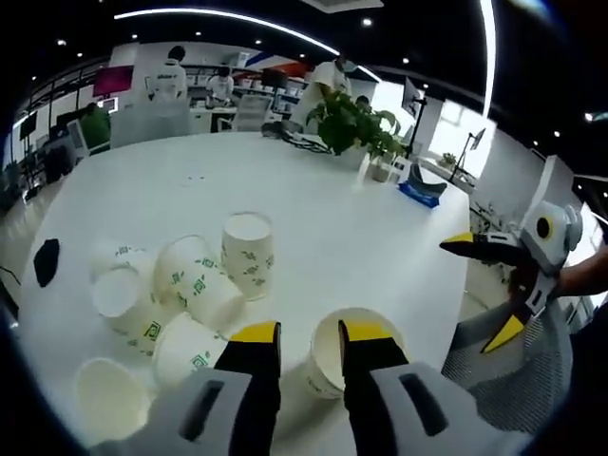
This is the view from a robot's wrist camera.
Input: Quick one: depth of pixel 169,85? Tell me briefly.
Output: From the viewpoint of this photo, pixel 169,85 is 1317mm away.
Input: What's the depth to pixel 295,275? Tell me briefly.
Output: From where the picture was taken, pixel 295,275 is about 269mm away.
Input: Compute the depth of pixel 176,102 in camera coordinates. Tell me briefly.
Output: The camera sees pixel 176,102 at a depth of 700mm.
